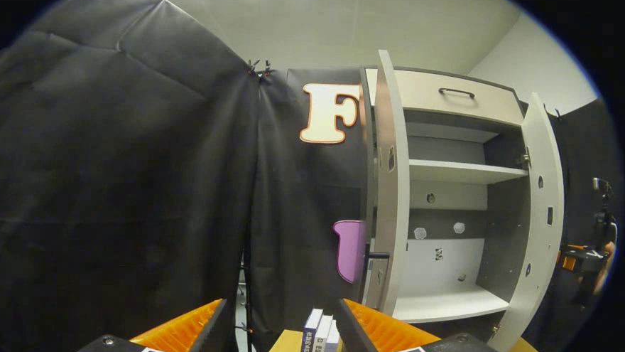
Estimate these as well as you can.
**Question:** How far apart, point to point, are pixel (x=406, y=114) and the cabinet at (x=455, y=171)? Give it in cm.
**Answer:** Approx. 21.6 cm.

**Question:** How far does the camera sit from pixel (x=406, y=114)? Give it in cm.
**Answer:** Approx. 56.0 cm.

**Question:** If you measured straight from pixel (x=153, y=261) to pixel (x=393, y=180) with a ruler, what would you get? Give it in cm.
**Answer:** Approx. 47.7 cm.

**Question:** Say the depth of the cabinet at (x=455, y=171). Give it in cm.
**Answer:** Approx. 53.5 cm.

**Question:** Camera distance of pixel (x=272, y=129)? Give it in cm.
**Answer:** Approx. 91.2 cm.

